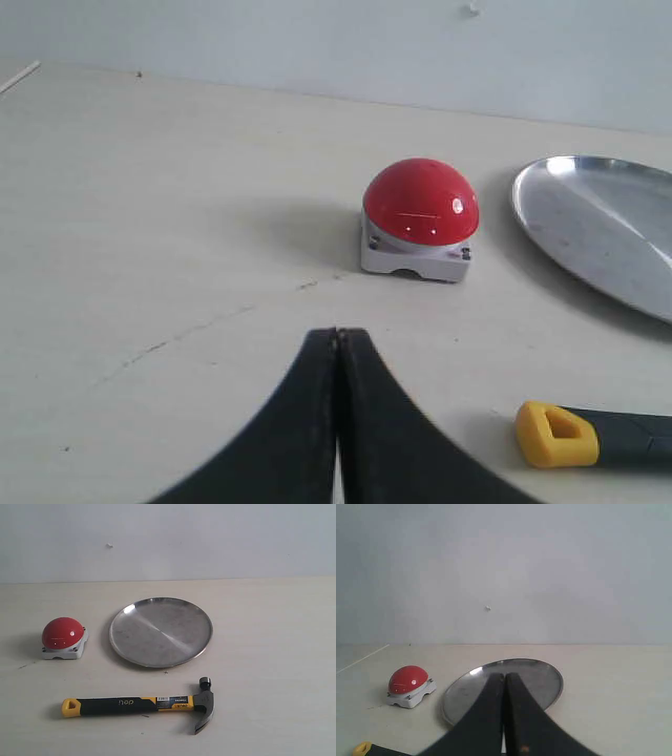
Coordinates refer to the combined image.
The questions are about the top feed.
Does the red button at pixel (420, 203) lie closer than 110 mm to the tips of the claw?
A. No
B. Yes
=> A
